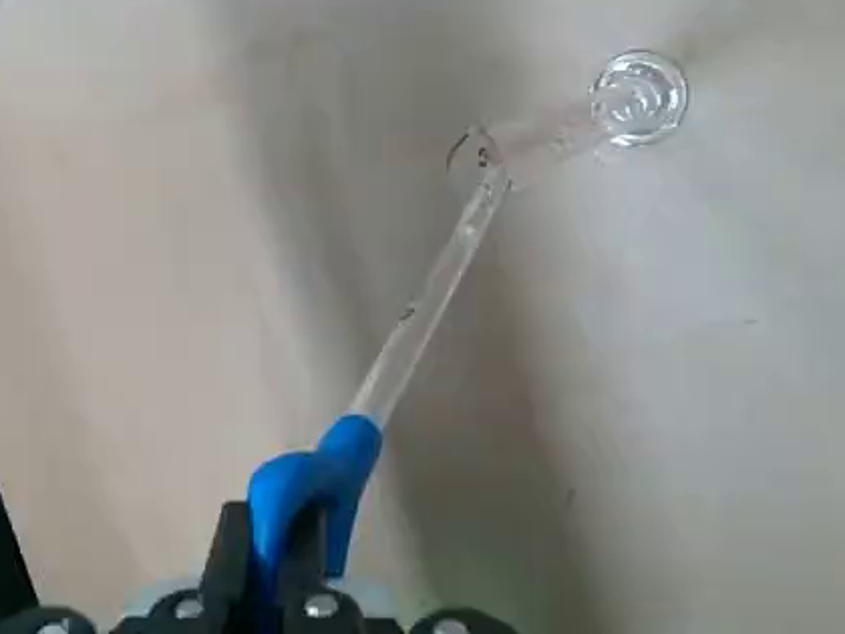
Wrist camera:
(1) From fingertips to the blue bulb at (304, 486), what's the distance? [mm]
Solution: roughly 15 mm
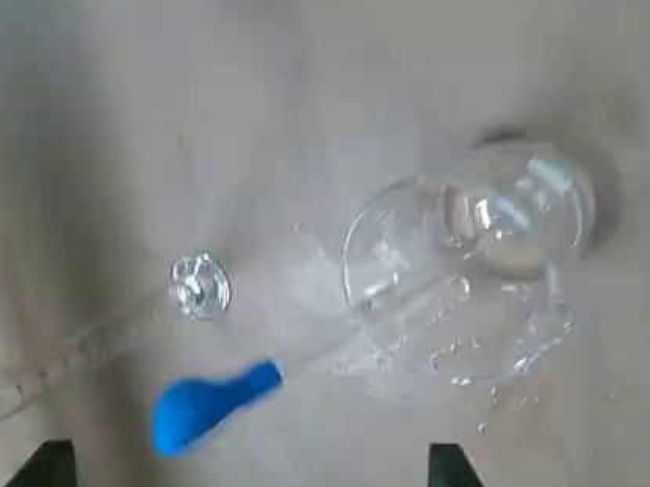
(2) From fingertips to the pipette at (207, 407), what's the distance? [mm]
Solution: roughly 127 mm
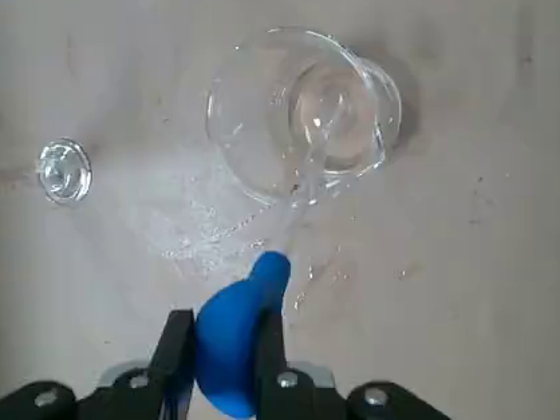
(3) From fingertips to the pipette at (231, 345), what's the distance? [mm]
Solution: roughly 17 mm
